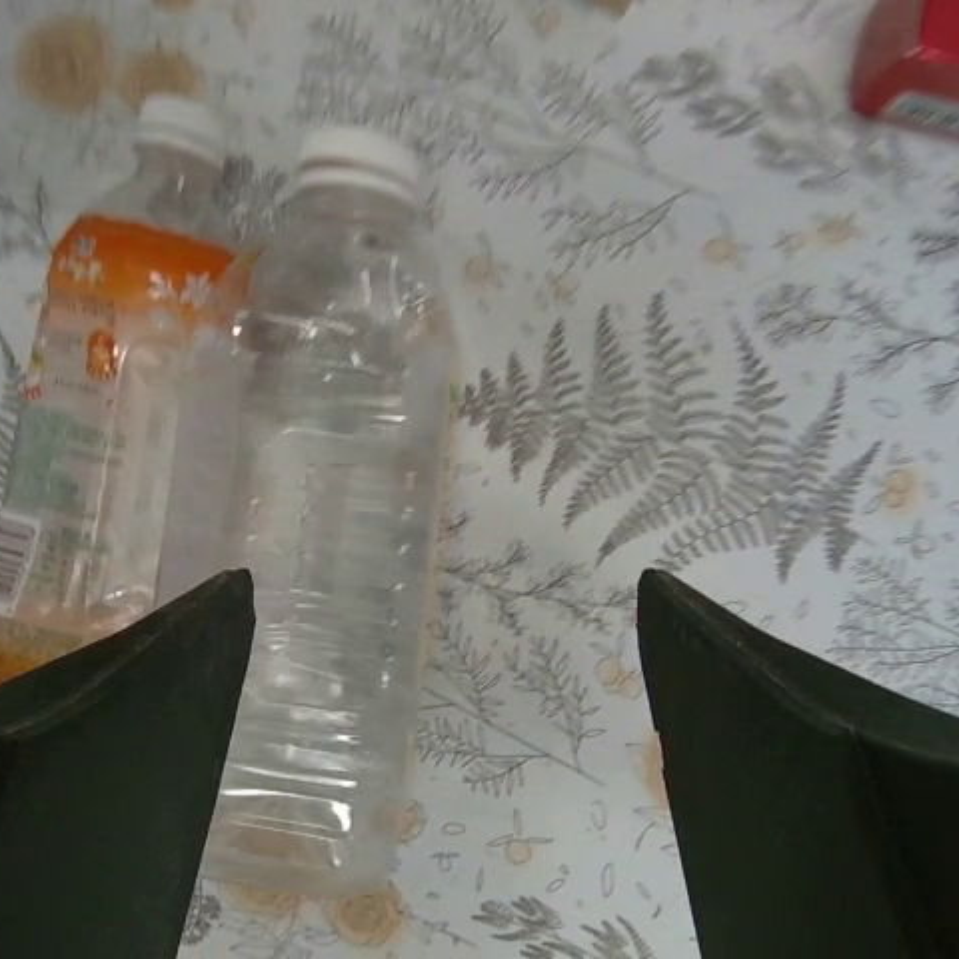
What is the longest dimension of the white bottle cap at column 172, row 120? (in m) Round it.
0.03 m
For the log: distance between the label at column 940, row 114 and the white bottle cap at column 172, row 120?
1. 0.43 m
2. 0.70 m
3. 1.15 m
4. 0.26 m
4.
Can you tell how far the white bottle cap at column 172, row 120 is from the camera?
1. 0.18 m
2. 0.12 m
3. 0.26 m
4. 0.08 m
3.
